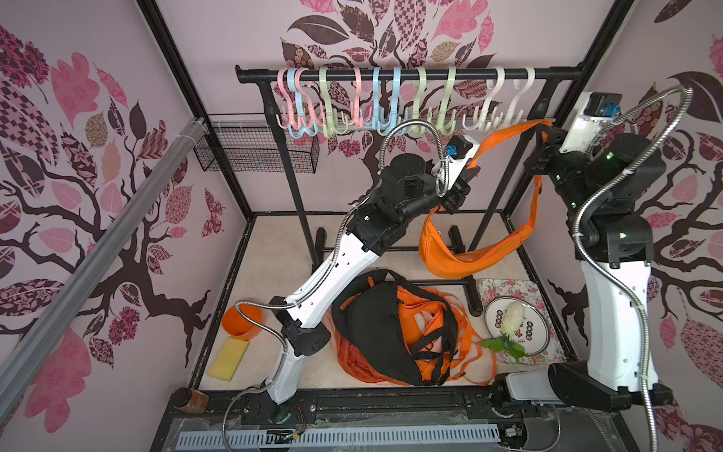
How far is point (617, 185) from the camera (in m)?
0.361
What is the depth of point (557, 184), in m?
0.457
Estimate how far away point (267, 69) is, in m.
0.522
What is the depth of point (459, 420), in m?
0.729
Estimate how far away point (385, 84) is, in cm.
86.2
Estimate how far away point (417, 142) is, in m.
1.036
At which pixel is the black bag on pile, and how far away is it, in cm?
(403, 329), 86.5 cm
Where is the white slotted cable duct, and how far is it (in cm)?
(473, 434), 71.7 cm
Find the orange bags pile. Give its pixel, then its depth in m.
(383, 331), 0.774 m
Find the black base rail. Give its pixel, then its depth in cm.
(458, 404), 75.9 cm
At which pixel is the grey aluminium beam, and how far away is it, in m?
(72, 289), 0.496 m
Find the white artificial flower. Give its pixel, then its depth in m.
(512, 319), 0.866 m
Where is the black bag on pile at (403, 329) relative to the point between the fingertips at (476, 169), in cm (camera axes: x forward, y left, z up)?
30.1, 11.1, -43.1
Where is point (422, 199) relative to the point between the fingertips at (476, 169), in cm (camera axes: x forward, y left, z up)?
-7.0, 12.4, -7.2
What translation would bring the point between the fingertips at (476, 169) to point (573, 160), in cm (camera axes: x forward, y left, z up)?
-12.2, -10.9, -1.6
